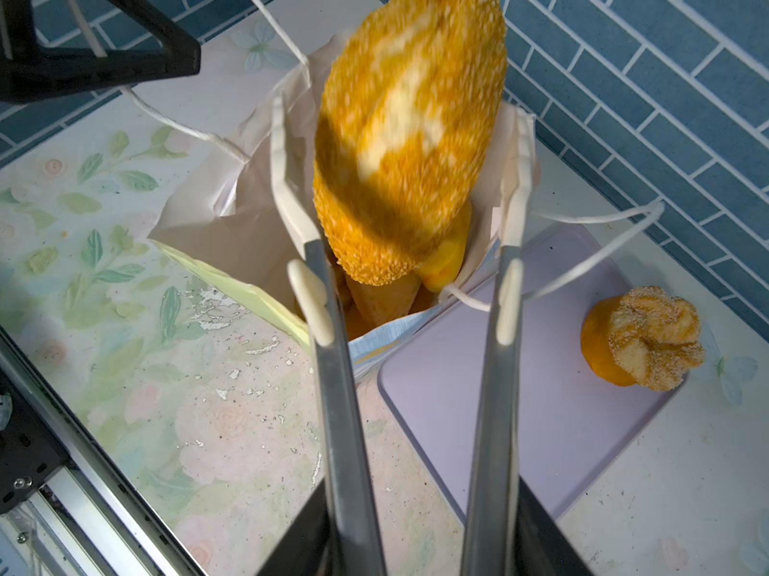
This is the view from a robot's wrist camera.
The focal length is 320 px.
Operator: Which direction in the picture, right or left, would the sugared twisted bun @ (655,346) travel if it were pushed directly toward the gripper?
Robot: left
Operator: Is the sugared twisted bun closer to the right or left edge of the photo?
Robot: right
